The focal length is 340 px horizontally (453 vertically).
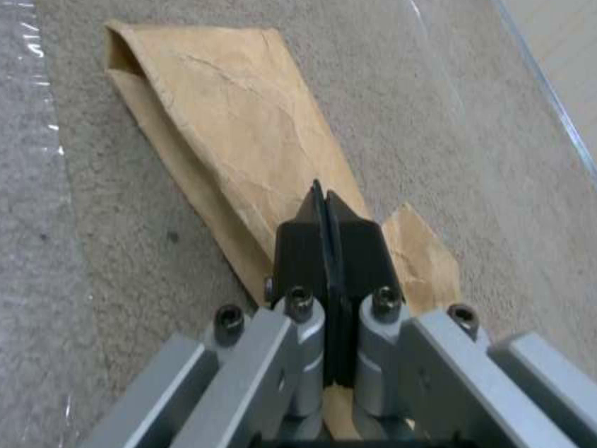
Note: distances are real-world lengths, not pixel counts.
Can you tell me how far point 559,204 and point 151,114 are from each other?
45.4 centimetres

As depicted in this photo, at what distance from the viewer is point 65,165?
0.475ft

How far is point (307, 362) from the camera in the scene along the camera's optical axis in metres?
0.09

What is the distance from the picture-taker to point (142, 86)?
6.48 inches

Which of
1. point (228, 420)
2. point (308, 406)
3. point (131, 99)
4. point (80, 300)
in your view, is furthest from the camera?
point (131, 99)

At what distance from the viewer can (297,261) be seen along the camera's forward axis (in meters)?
0.11

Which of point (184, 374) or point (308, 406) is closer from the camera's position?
point (184, 374)

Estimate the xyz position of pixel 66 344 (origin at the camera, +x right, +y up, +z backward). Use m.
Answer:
(-0.083, -0.032, -0.123)

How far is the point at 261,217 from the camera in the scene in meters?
0.15

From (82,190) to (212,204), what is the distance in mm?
55

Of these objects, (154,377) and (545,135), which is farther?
(545,135)

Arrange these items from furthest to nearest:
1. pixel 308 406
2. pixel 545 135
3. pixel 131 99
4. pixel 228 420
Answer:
pixel 545 135, pixel 131 99, pixel 308 406, pixel 228 420

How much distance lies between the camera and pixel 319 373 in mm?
98

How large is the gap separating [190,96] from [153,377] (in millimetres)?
105

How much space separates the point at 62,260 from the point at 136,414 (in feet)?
0.30

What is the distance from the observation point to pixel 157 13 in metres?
0.20

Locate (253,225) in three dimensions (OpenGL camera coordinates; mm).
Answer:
(-19, 0, -150)

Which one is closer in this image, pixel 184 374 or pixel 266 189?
pixel 184 374

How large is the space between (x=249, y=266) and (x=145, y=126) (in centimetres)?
7.2

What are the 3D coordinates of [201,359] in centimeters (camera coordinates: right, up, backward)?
(-2.2, -2.3, -7.7)

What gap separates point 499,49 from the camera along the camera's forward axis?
50.1 centimetres

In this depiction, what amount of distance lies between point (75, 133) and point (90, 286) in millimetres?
55

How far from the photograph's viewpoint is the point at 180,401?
7.1 cm
